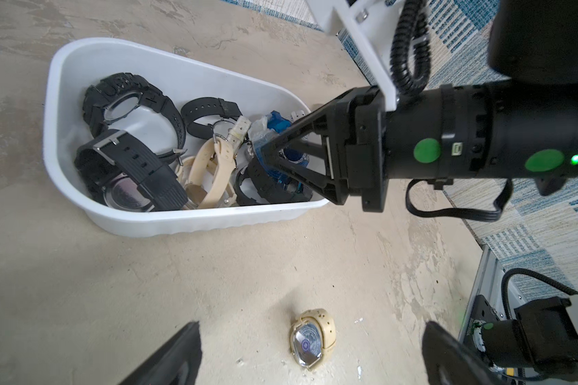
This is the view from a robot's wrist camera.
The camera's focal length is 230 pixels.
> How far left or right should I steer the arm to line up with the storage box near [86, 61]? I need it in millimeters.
left by 179 mm
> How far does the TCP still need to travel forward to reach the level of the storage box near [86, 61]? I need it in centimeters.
approx. 14.8 cm
